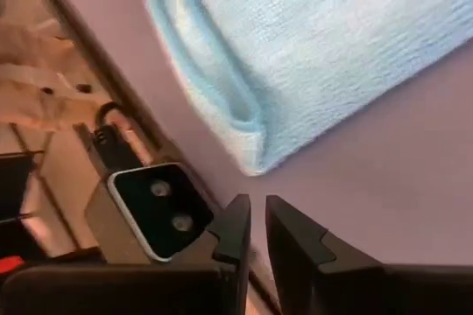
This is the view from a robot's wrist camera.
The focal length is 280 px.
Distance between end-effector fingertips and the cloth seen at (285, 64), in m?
approx. 0.076 meters
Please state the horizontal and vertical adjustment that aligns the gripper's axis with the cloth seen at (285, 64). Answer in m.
right: 0.017 meters, then up: 0.050 meters
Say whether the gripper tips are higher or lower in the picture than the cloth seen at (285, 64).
lower
